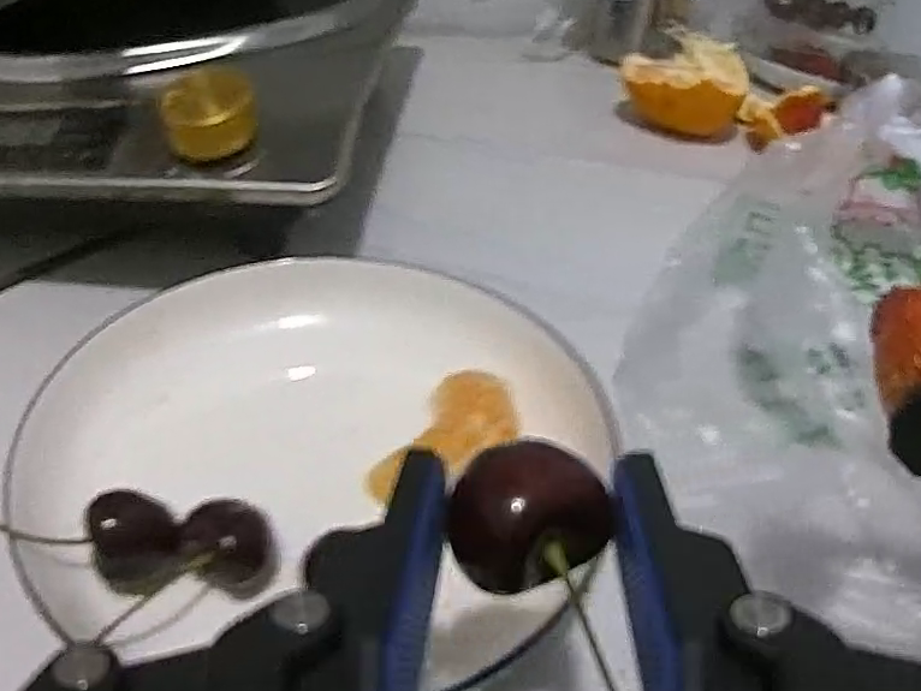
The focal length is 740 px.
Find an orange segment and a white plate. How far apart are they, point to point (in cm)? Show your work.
Orange segment: pixel (464, 418), depth ≈ 21.9 cm
White plate: pixel (242, 346), depth ≈ 25.9 cm
Offset in the image plane ≈ 8.8 cm
Depth offset = 25.9 - 21.9 = 4.0 cm
Total distance = √(offset in the image plane² + depth offset²) = √(8.8² + 4.0²) = 9.7 cm
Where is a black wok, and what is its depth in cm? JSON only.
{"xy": [168, 9], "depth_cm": 37.6}
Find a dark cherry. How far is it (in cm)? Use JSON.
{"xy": [530, 517], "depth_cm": 10.8}
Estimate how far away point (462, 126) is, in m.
0.496
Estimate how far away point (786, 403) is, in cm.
28.0
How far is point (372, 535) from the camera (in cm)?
9.5
